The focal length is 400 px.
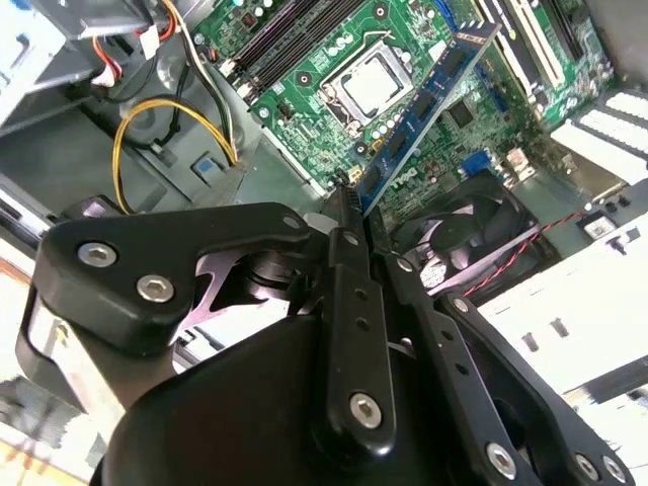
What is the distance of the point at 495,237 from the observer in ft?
0.832

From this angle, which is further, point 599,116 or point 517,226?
point 599,116

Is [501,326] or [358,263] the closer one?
[358,263]

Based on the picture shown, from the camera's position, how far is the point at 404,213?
14.95 inches

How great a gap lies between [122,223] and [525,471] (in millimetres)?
89

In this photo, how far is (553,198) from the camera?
27.7 centimetres

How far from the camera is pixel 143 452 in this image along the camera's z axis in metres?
0.053

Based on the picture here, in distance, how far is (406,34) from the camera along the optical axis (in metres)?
0.302

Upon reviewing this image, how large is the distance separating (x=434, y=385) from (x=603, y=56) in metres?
0.348

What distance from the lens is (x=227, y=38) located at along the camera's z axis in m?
0.305

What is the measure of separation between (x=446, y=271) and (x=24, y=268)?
254 millimetres

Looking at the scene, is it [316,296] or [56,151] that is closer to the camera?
[316,296]

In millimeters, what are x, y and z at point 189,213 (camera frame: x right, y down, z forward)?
(-32, -6, 97)

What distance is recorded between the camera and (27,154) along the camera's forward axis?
0.261 metres

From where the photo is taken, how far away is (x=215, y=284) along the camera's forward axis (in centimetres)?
9.8

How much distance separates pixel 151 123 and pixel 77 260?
1.032 ft

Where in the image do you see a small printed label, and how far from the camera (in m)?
(435, 274), 0.267 m

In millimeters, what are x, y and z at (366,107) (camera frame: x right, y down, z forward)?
(35, -107, 324)
